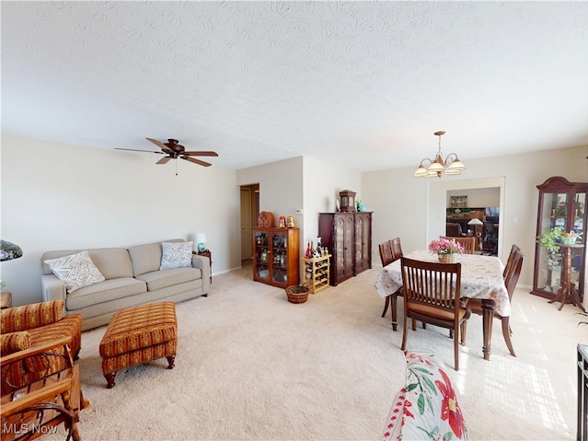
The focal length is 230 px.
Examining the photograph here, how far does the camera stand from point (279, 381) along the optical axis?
1860mm

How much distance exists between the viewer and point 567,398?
1657 mm

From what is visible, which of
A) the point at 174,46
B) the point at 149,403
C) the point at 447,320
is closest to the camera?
the point at 174,46

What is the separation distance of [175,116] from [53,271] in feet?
7.83

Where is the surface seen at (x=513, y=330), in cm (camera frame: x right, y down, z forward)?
(245, 123, 256)

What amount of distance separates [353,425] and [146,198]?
425cm

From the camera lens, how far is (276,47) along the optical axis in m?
1.36

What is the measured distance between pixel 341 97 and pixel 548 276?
4.40 m

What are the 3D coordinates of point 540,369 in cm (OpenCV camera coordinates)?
(209, 126, 194)

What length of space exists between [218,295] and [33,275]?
2.40 m

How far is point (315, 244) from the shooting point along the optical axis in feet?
14.3

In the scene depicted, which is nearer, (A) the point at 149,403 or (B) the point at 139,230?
(A) the point at 149,403

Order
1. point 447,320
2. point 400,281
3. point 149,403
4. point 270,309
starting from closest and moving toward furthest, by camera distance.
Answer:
point 149,403 → point 447,320 → point 400,281 → point 270,309

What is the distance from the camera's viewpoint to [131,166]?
383 centimetres

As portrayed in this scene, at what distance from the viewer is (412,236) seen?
5.13m

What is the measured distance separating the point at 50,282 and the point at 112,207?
4.68 ft

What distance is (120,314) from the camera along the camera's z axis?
222cm

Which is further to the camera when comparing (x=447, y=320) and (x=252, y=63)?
(x=447, y=320)

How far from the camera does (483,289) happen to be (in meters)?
2.07

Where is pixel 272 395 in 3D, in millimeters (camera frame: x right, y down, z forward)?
(-158, 1313, 1726)

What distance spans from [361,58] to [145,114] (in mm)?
2070

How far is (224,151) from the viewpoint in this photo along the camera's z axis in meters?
3.72

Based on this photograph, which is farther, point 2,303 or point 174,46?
point 2,303
